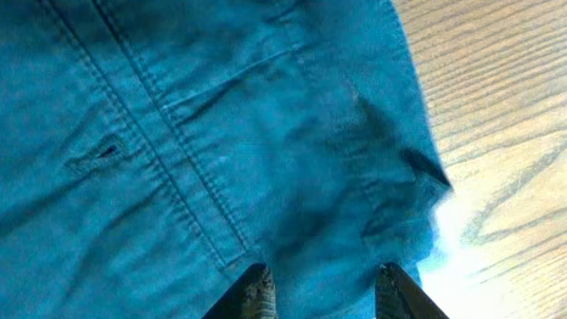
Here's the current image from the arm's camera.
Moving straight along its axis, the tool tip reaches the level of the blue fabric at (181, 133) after 8.9 cm.
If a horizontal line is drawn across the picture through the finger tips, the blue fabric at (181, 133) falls above it.
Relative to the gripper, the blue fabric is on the left.
